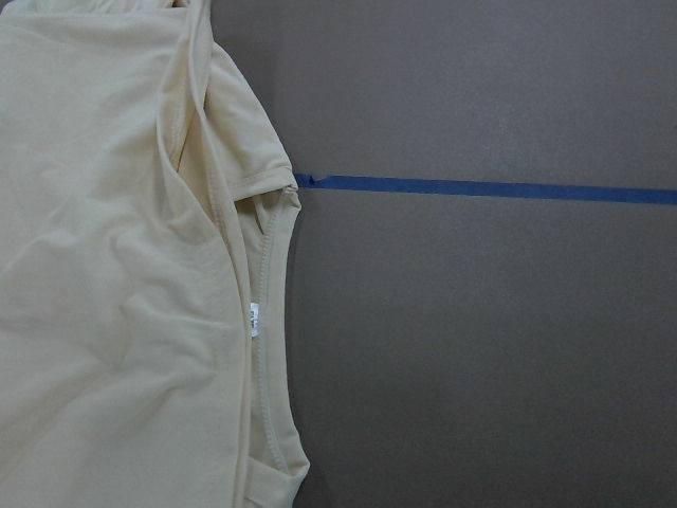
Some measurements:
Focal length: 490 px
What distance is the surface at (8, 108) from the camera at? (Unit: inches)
14

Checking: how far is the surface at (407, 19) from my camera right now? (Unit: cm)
37

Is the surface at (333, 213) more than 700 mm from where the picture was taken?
no

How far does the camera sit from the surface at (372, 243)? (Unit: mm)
303

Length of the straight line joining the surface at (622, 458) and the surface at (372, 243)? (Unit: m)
0.17

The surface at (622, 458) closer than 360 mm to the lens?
yes

